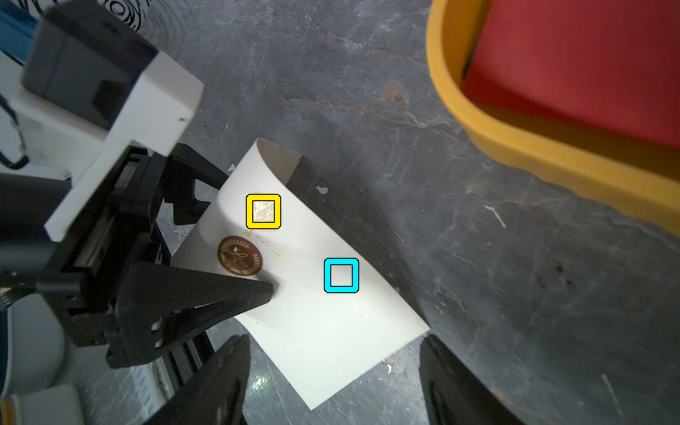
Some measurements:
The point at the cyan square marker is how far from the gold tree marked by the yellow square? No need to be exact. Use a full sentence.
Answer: The distance of the gold tree marked by the yellow square from the point at the cyan square marker is about 60mm.
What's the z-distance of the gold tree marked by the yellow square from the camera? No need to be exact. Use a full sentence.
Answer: The photo places the gold tree marked by the yellow square at a depth of 146mm.
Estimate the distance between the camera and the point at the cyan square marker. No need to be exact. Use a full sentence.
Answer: The point at the cyan square marker appears at a camera distance of 145mm.
